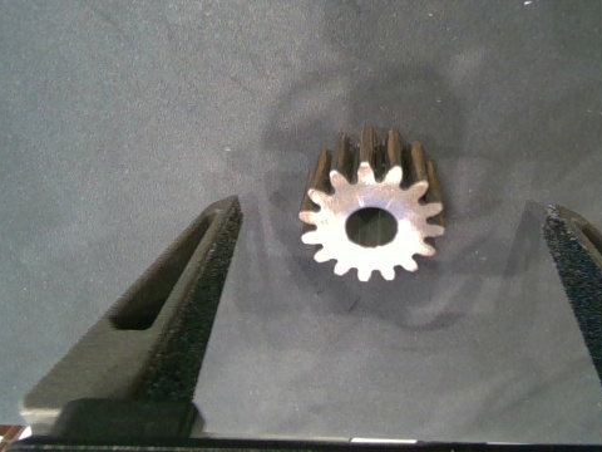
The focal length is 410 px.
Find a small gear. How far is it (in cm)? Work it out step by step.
Pixel: (371, 207)
Edges: (366, 127), (373, 270)
Size in the image = √((373 - 366)² + (270 - 127)²) = 143 px
Real size ≈ 4.3 cm
Distance from the camera = focal length · real size / size in the image = 410 · 4.3 / 143 = 12.3 cm
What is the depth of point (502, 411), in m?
0.217
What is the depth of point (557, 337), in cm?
18.0
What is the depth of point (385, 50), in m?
0.112
